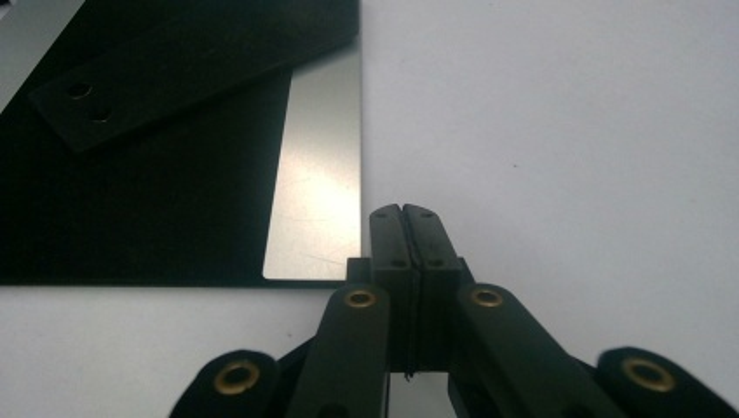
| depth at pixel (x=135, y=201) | 12.3 centimetres |
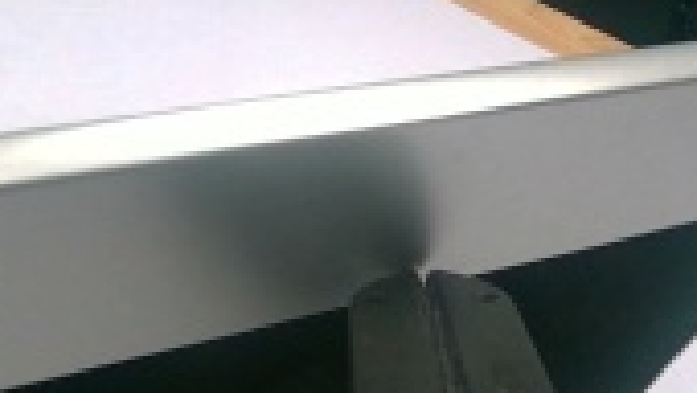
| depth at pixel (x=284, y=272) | 10.0 centimetres |
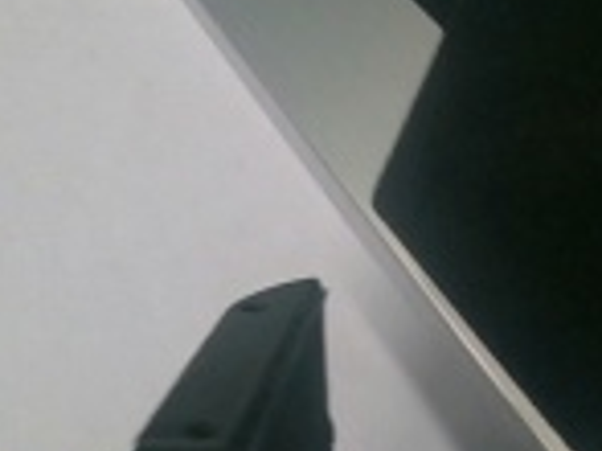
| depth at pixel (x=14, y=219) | 17.8 centimetres |
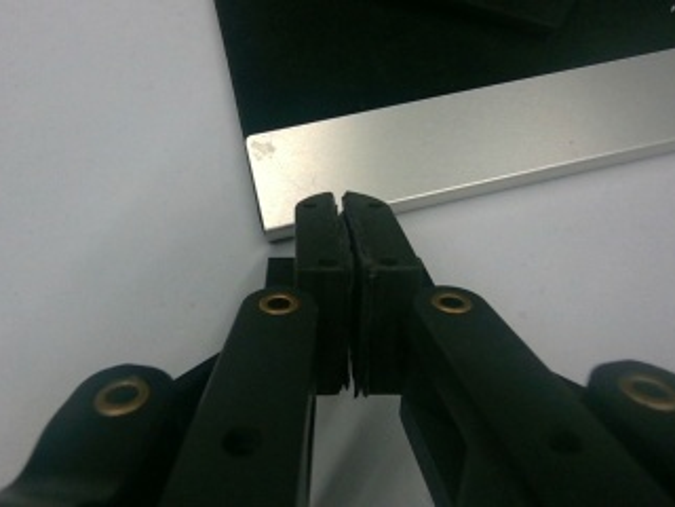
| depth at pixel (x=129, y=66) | 13.9 centimetres |
